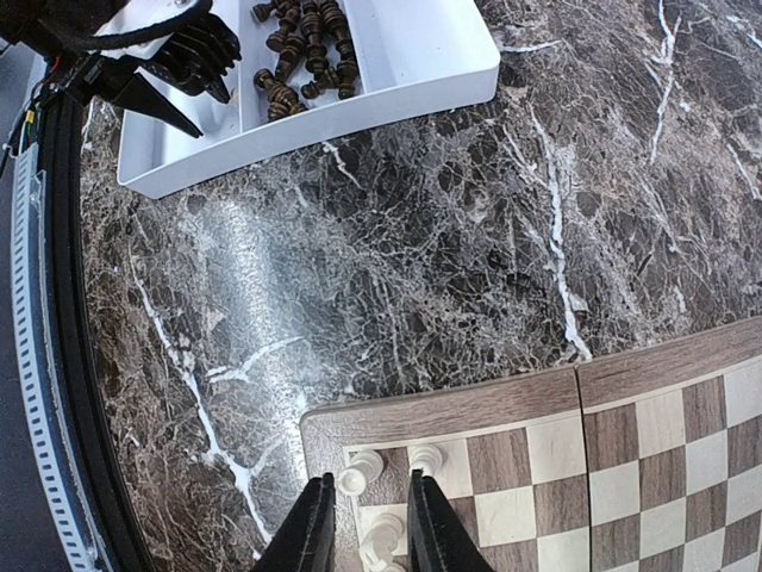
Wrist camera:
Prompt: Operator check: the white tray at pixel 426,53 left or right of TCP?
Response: right

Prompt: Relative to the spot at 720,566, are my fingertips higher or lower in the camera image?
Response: higher

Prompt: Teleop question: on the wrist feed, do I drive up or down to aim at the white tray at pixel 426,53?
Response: up

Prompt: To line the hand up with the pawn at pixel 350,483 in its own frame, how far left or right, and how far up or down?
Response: left 0.009 m and down 0.064 m

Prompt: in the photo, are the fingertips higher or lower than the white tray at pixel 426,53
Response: lower

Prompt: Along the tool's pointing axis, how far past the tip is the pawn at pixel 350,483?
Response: 0.052 m

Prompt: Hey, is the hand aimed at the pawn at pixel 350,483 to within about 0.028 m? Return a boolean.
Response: false

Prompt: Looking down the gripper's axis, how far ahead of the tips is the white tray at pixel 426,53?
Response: 0.229 m

